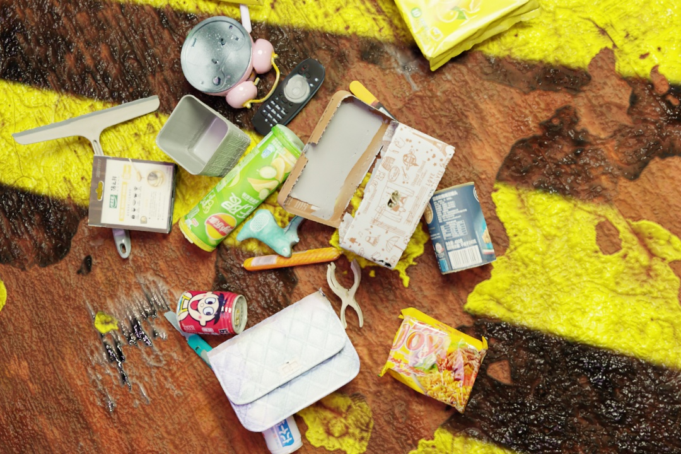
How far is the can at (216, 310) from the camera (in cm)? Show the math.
Opposite edges: (175, 312), (247, 313)
Real span parallel to the image plane ≈ 11.1 cm
Span in the image = √((247 - 175)² + (313 - 312)²) = 72 px
Focal length ≈ 580 px
Distance from the camera = focal length × real span / span in the image = 580 × 11.1 / 72 = 89.4 cm
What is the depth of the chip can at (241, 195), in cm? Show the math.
Opposite edges: (190, 241), (297, 136)
Real span parallel to the image plane ≈ 22.7 cm
Span in the image = √((297 - 190)² + (241 - 136)²) = 150 px
Distance from the camera = focal length × real span / span in the image = 580 × 22.7 / 150 = 87.8 cm
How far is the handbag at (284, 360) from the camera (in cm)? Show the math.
Opposite edges: (227, 397), (345, 330)
Real span parallel to the image plane ≈ 19.2 cm
Span in the image = √((345 - 227)² + (397 - 330)²) = 136 px
Distance from the camera = focal length × real span / span in the image = 580 × 19.2 / 136 = 81.9 cm
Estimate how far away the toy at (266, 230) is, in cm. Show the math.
Opposite edges: (244, 223), (298, 241)
Real span parallel to the image plane ≈ 8.6 cm
Span in the image = √((298 - 244)² + (241 - 223)²) = 57 px
Distance from the camera = focal length × real span / span in the image = 580 × 8.6 / 57 = 87.5 cm
